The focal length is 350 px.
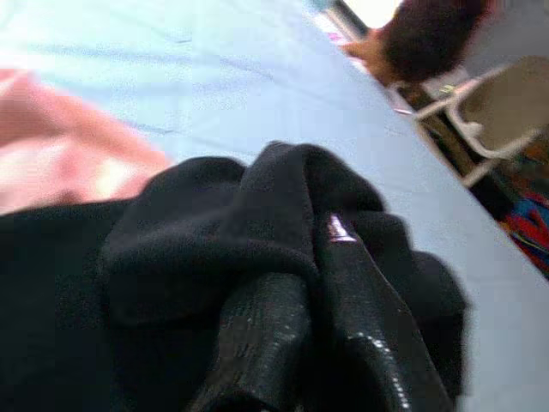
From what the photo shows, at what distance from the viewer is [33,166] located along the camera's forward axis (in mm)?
120

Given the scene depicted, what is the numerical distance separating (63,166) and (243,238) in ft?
0.321

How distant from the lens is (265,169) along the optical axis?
0.099 meters

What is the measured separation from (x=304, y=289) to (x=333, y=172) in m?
0.066

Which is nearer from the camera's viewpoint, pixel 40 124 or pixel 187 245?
pixel 187 245

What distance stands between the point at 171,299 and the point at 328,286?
0.113 ft

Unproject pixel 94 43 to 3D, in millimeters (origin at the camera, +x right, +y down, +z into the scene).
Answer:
(-118, -105, 227)

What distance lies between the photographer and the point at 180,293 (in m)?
0.073

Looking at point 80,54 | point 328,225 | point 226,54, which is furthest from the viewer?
point 226,54

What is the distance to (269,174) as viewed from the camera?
0.095 m

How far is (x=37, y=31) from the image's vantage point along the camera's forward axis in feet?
0.672

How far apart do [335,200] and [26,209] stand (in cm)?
9.8

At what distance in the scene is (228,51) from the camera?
325mm

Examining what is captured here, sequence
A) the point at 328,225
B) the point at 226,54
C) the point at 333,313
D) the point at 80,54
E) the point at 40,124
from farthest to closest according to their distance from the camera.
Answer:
the point at 226,54 → the point at 80,54 → the point at 40,124 → the point at 328,225 → the point at 333,313

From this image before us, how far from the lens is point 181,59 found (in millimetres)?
276

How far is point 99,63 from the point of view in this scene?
22.0 cm

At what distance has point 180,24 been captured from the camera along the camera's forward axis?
0.300m

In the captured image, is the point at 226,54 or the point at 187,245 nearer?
the point at 187,245

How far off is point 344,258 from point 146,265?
0.135ft

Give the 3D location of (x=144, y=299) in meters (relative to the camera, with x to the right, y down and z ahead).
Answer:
(-0.029, 0.022, 0.078)

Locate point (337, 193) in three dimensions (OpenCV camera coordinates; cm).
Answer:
(2.1, -0.3, 11.7)

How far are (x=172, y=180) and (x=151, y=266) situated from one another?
56mm
